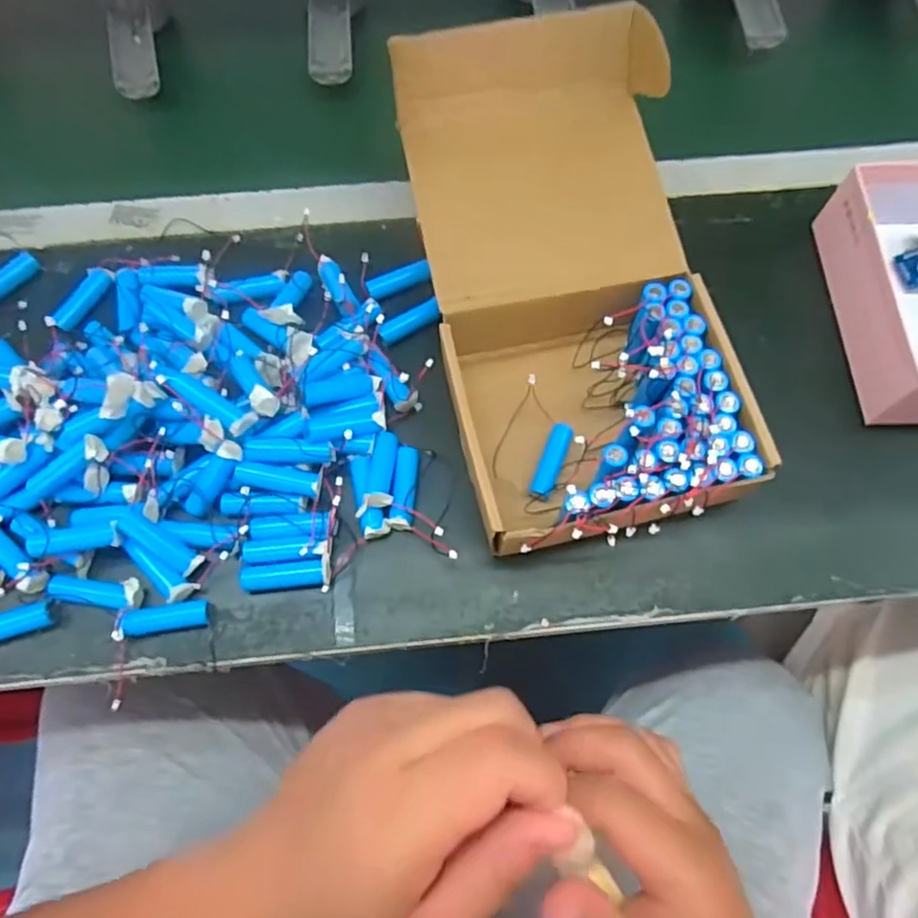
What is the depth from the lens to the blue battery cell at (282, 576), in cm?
38.7
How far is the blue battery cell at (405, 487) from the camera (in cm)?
40.9
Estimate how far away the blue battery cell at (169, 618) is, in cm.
37.7
